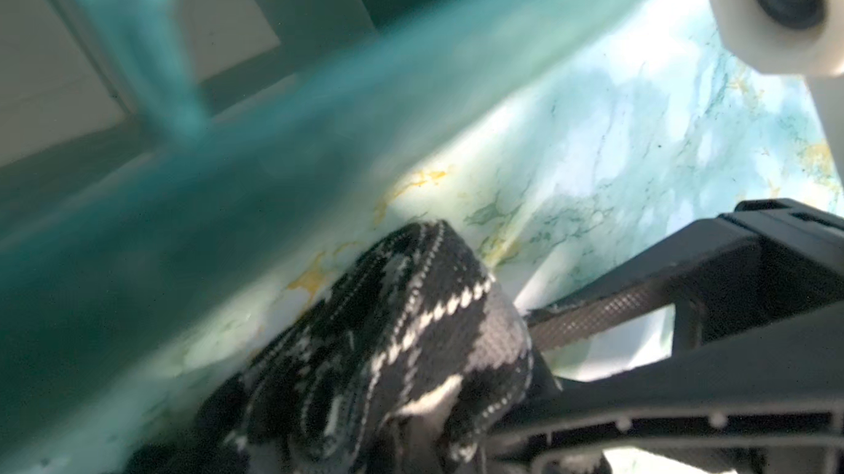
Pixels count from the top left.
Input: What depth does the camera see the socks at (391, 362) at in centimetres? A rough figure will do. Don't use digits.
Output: Eight centimetres.
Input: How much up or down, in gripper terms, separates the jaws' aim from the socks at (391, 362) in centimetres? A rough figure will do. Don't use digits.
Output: Three centimetres up.
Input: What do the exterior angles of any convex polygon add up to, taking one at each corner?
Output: They add up to 360 degrees.
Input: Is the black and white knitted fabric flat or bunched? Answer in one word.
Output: Bunched
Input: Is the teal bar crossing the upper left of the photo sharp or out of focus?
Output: Out of focus
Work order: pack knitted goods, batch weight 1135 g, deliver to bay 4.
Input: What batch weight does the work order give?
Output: 1135 g
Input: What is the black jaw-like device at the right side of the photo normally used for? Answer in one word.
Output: Gripping
